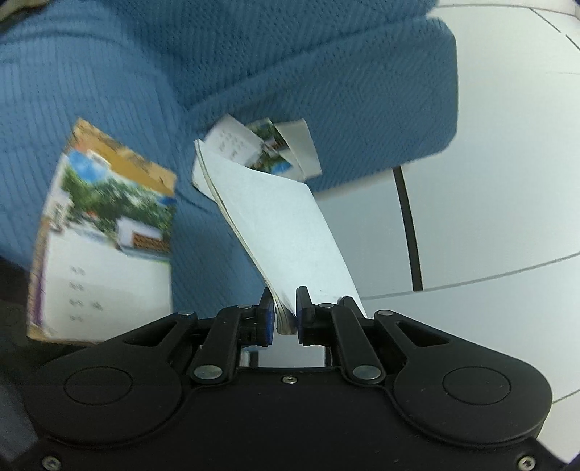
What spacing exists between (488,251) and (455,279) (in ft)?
0.38

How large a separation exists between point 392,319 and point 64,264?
0.28 m

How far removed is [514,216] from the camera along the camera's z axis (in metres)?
0.52

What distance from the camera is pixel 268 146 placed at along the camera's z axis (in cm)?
56.2

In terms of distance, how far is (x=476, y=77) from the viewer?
623mm

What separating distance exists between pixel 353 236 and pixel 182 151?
48.9 centimetres

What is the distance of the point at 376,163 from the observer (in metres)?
0.62

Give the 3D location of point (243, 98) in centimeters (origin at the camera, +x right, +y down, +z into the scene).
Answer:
(-6.9, -22.7, 44.7)

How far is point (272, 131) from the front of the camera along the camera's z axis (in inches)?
20.81

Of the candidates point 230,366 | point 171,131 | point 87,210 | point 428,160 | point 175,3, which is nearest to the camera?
point 230,366

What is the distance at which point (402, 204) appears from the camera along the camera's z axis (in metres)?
0.69

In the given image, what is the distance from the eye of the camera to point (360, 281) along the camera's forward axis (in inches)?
26.75

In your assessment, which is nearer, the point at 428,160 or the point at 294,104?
the point at 294,104

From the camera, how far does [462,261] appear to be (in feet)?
1.85

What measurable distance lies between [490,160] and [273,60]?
2.073ft

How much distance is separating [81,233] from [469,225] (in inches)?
30.60

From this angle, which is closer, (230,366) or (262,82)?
(230,366)

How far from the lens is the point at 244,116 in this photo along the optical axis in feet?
1.61

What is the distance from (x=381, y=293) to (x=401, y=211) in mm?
225

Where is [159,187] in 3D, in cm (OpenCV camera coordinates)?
(-18.0, -5.5, 36.8)

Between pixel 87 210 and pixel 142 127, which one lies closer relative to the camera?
pixel 87 210

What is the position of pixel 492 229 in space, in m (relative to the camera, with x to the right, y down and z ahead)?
(0.536, 0.012, 0.543)

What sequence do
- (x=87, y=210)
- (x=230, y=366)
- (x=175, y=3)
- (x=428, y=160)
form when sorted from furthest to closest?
(x=428, y=160), (x=175, y=3), (x=87, y=210), (x=230, y=366)
